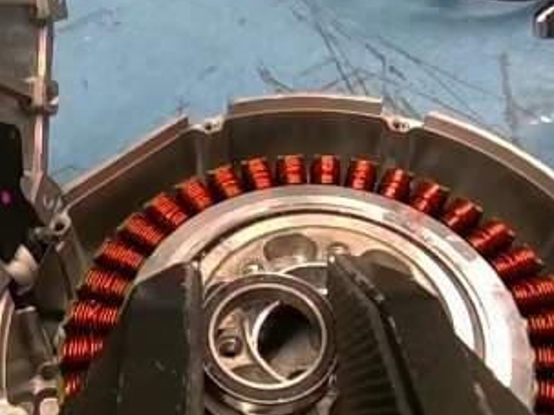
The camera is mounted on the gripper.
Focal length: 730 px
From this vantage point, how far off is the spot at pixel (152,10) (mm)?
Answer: 209 mm.
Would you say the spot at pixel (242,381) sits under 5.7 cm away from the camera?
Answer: No.
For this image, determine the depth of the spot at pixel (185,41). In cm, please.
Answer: 19.8 cm.
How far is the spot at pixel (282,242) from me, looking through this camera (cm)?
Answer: 11.8 cm.
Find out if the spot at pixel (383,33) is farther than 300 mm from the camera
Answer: No.
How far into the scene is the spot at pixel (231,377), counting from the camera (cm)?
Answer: 9.5 cm.
